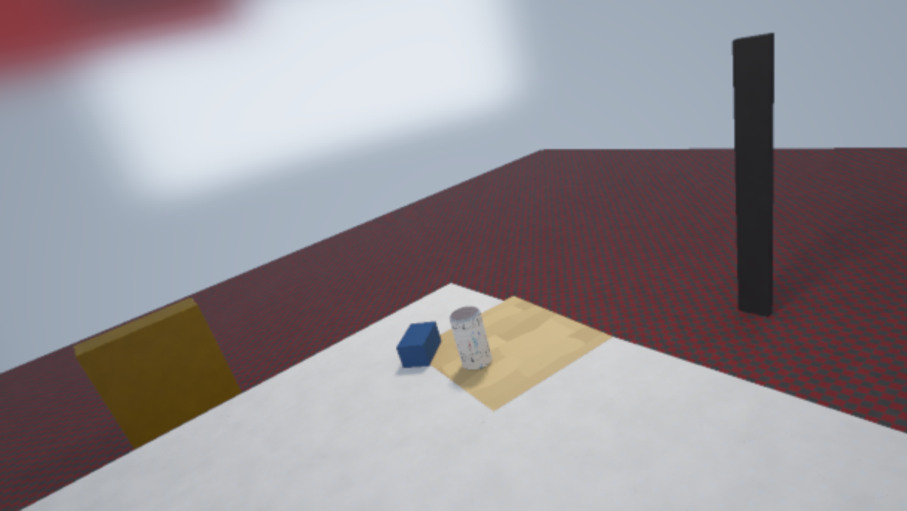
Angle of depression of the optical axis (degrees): 20
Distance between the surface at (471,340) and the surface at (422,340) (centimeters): 13.9
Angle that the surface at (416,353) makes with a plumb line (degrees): 2
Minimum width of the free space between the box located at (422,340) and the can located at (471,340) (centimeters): 7.6
